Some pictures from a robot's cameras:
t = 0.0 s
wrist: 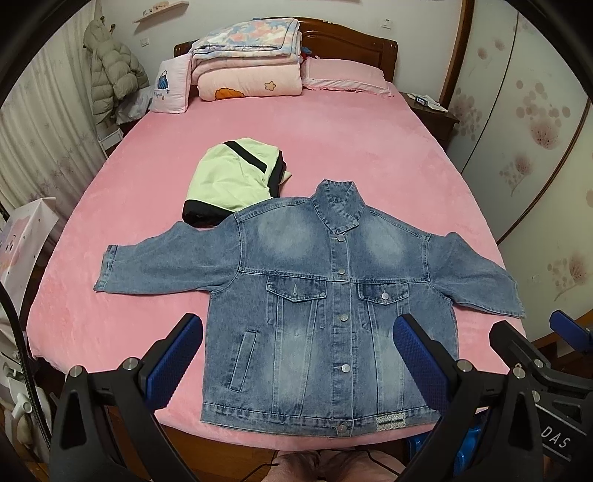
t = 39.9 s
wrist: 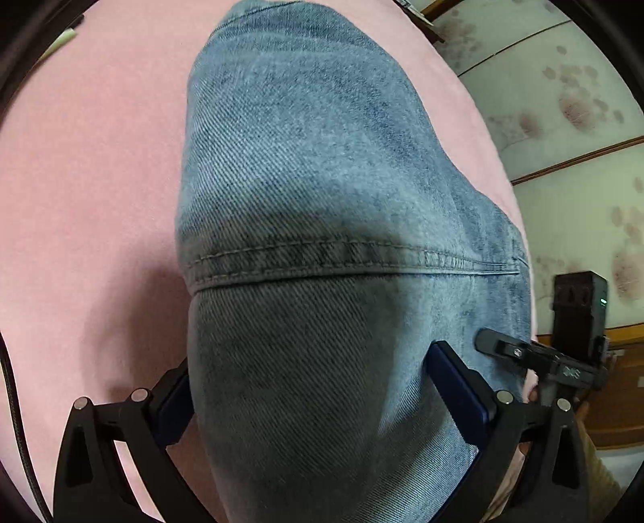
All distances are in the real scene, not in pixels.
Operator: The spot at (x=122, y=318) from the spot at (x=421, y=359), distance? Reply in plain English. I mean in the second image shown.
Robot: approx 12.9cm
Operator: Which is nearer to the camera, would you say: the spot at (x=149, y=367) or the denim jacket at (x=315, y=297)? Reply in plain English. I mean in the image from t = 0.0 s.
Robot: The spot at (x=149, y=367) is closer.
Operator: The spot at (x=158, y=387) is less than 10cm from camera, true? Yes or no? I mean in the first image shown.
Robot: Yes.
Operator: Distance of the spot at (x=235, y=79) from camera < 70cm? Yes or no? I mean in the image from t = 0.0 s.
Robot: No.
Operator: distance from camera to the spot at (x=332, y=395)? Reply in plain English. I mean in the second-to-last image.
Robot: About 34.1cm.
